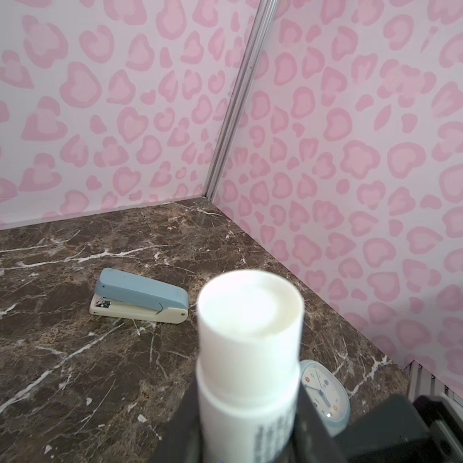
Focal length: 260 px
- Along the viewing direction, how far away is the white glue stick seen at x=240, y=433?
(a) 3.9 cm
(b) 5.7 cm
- b
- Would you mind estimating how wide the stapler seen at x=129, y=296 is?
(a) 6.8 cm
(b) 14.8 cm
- a
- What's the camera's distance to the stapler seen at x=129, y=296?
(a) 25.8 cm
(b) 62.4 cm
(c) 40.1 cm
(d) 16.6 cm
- c
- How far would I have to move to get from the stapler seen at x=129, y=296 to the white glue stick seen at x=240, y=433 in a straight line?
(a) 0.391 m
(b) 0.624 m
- a
